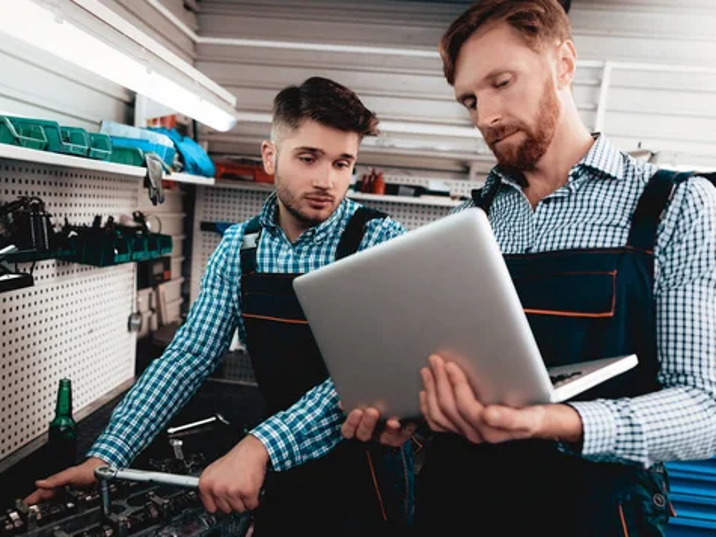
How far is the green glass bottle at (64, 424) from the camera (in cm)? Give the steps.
Edges: (63, 378), (62, 469)
Actual size ≈ 29.7 cm
Size in the image = sqrt((63 - 62)^2 + (469 - 378)^2) = 91 px
Focal length ≈ 580 px
Distance from the camera = focal length * actual size / size in the image = 580 * 29.7 / 91 = 189.3 cm
